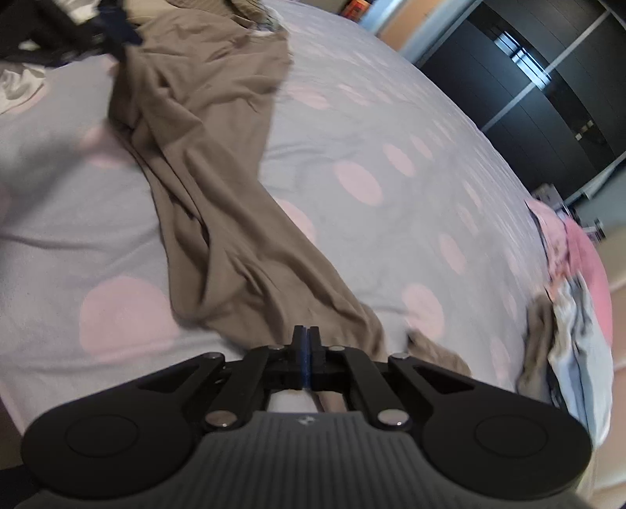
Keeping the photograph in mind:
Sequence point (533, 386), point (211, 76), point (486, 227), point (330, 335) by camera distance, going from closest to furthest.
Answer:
point (330, 335) → point (211, 76) → point (533, 386) → point (486, 227)

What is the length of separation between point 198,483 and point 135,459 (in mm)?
13

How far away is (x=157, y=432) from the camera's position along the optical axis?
45mm

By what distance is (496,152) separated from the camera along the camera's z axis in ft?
3.927

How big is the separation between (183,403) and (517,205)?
1179 millimetres

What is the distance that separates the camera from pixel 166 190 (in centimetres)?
21.9

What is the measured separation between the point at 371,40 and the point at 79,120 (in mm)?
1363

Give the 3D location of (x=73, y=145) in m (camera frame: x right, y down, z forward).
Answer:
(-0.223, -0.112, 0.190)

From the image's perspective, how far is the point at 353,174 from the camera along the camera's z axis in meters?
0.369

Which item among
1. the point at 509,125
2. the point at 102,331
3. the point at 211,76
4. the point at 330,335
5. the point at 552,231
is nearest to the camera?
the point at 102,331

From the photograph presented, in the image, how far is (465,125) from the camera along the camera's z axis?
1.040 metres

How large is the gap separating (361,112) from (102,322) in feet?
1.704

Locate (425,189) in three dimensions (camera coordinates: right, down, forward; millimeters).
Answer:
(196, -129, 466)

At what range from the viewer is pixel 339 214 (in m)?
0.315

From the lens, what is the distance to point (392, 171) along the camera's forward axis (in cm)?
43.3

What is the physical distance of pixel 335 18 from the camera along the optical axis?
3.391 feet

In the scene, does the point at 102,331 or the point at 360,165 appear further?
the point at 360,165

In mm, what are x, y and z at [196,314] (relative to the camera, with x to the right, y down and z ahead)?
(-75, 33, 180)

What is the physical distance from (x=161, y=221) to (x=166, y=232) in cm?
1.1

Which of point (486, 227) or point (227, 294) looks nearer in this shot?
point (227, 294)

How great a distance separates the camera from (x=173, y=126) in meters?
0.223

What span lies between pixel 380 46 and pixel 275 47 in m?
1.048

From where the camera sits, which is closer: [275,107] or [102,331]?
[102,331]
